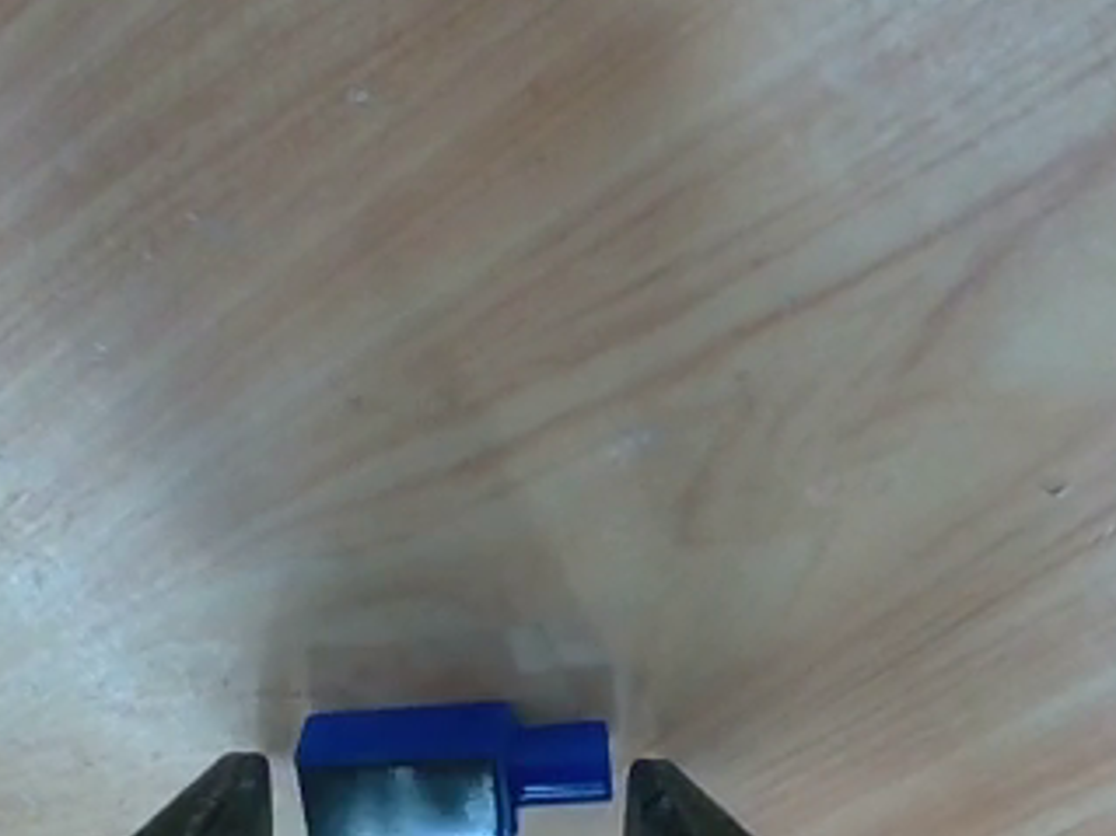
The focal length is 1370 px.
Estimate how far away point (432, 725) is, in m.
0.149
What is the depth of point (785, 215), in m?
0.122
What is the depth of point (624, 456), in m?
0.135
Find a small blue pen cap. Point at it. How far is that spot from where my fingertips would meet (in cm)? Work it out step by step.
Where the fingertips would meet: at (400, 790), depth ≈ 14.9 cm
Small blue pen cap: at (393, 778), depth ≈ 14.5 cm
Forward = object depth − fingertip depth = 14.5 − 14.9 = -0.4 cm
Right of the fingertips ≈ -0.1 cm
Down from the fingertips ≈ -0.2 cm
Total distance = √(forward² + right² + down²) = √((-0.4)² + (-0.1)² + (-0.2)²) = 0.5 cm
